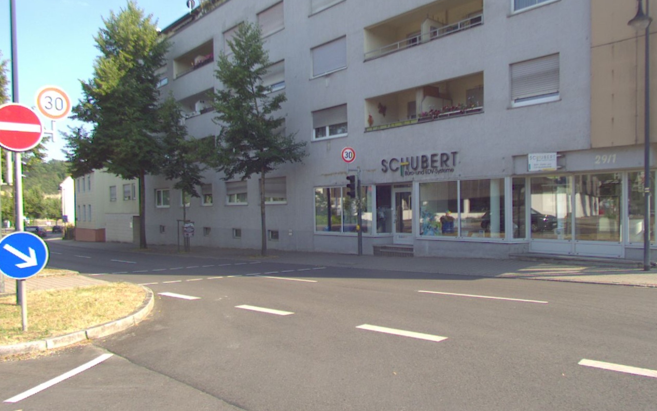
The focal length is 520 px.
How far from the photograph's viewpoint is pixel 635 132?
1303cm

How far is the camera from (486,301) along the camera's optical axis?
9394 mm

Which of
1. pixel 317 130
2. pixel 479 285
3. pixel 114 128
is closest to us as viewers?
pixel 479 285

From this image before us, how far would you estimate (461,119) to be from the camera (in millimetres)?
17226

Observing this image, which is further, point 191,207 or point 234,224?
point 191,207

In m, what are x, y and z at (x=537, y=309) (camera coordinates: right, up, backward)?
(3.46, -1.66, -8.47)

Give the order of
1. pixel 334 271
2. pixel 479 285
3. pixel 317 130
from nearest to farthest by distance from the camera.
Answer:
pixel 479 285 → pixel 334 271 → pixel 317 130

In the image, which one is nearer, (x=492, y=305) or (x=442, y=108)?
(x=492, y=305)

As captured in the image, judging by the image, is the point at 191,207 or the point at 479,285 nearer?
the point at 479,285

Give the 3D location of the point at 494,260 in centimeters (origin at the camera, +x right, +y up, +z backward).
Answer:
(528, -168, -1630)

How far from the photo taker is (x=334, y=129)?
75.6 feet

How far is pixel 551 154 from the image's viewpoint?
14.7 m

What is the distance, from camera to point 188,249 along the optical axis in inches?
1119

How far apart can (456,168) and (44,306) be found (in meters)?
12.8

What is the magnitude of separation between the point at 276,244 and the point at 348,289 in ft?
47.4

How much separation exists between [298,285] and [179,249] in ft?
57.8

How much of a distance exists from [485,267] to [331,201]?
1139cm

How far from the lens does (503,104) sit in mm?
16042

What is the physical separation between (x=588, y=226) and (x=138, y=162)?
23384mm

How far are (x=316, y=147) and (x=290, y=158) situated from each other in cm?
149

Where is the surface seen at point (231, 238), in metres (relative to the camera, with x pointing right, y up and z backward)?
(-5.44, -1.84, -29.13)

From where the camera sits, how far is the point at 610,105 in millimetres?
13476

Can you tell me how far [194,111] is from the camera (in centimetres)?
3577
